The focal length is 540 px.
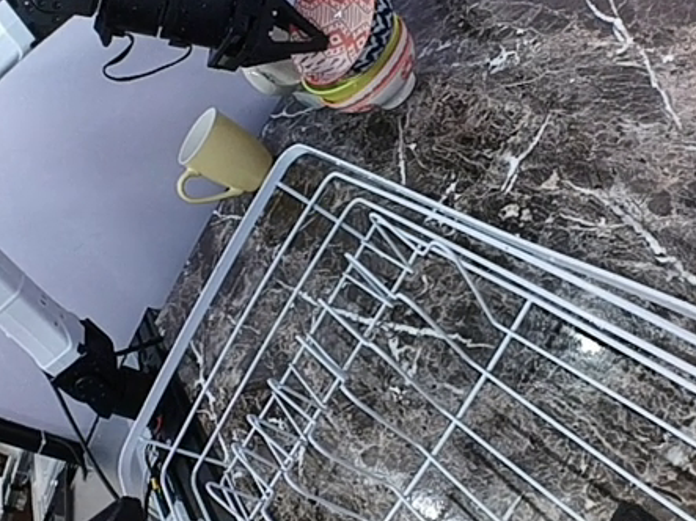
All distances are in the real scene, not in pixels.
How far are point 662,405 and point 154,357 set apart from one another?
0.63 meters

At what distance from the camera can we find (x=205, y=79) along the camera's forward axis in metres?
0.74

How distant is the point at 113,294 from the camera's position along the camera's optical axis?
77.2 cm

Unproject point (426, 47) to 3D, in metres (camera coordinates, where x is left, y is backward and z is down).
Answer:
(-0.081, -0.534, -0.225)

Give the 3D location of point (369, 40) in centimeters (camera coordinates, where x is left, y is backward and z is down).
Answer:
(-1.7, -43.4, -18.9)

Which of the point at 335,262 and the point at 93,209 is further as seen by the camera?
the point at 93,209

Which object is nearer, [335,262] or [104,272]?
[335,262]

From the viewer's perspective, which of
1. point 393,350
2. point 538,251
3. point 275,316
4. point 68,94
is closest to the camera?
point 538,251

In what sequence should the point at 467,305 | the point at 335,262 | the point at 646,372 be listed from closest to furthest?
the point at 646,372 → the point at 467,305 → the point at 335,262

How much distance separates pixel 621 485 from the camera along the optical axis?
234mm

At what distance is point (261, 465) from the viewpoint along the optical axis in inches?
17.83

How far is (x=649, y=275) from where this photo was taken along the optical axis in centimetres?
26.9

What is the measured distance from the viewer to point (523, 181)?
36.7cm

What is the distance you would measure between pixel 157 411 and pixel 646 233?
22.31 inches

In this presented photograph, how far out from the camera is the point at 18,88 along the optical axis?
0.61m

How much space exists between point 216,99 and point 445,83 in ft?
1.33

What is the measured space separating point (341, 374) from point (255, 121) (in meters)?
0.50

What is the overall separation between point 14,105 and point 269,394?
522 mm

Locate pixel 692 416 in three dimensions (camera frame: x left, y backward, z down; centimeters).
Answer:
(-17.0, -22.1, 7.8)

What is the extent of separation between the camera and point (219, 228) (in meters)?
0.73

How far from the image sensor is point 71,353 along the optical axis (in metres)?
0.53

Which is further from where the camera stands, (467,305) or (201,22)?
(201,22)

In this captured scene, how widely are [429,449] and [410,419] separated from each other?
0.03 m
